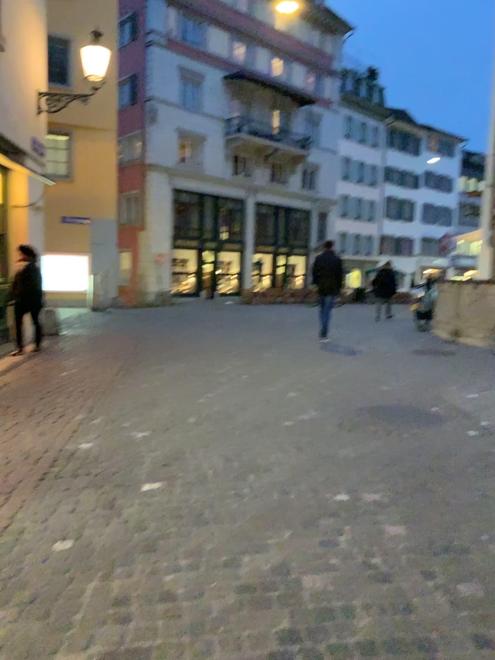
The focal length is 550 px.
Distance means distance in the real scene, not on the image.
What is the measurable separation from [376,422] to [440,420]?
26.5 inches

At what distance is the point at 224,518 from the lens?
2.88 meters

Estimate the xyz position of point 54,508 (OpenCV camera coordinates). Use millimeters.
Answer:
(-1072, 1032, 3043)

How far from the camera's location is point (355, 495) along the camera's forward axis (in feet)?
10.5

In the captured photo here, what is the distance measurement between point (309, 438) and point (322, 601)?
2.11m

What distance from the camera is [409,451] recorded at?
4047 mm

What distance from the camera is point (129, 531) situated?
2.75m

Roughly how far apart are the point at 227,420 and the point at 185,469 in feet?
3.76

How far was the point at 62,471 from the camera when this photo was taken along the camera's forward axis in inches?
140

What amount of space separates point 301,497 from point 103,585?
1.25m

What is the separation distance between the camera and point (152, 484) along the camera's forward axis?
10.9 feet

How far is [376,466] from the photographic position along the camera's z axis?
3682 mm

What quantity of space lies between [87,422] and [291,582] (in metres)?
2.79

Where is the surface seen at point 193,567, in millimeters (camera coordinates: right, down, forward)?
(-233, 1073, 2396)

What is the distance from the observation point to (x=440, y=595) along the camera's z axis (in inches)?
86.6

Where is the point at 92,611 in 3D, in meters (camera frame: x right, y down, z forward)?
(-0.59, 1.11, 2.11)

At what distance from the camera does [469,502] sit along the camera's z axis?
314 cm
